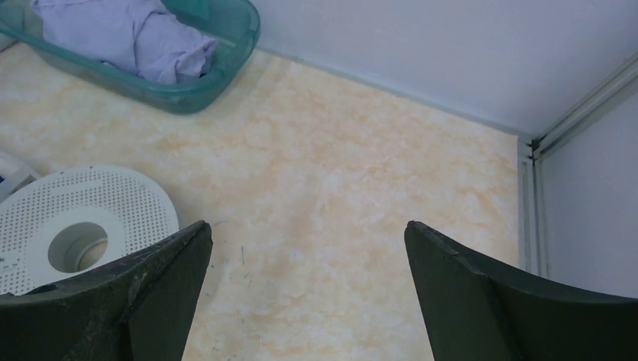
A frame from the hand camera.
- the spool @ (92, 213) left-right relation to gripper: left
- the spool @ (92, 213) observed depth (centimetres): 35.2
